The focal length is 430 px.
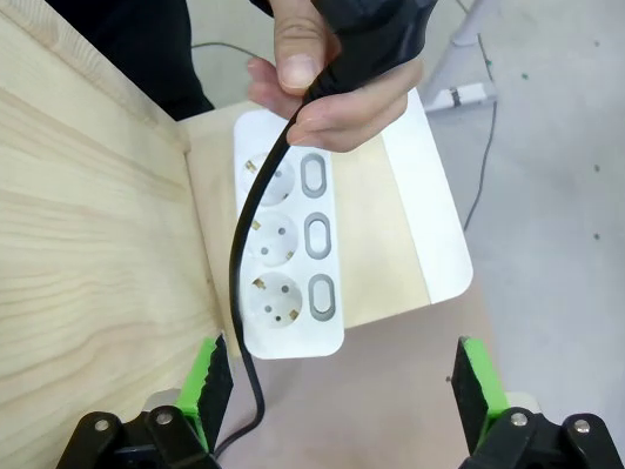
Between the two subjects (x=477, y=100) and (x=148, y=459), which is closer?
(x=148, y=459)

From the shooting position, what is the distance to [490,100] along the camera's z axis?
129.3 cm

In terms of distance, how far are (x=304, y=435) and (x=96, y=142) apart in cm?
31.4

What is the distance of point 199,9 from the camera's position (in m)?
1.39

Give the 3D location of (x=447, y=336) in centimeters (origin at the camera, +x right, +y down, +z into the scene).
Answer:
(12.4, 9.5, 37.2)

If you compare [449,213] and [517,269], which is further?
[517,269]

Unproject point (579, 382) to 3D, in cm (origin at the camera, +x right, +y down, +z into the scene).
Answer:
(94.5, 53.0, 124.0)

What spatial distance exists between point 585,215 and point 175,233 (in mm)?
1457

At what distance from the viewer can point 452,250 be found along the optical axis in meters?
0.32

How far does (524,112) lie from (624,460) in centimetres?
143.9

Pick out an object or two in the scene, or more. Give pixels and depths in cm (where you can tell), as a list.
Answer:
- cable [240, 234]
- power strip [295, 247]: 29.0 cm

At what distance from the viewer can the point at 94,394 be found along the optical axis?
0.13 metres

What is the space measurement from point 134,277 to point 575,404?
5.167 feet

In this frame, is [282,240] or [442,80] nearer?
[282,240]

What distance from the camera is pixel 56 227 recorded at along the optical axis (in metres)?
0.14

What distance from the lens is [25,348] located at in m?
0.10

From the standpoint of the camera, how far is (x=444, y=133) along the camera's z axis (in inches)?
52.34

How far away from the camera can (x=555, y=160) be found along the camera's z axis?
1.30 meters
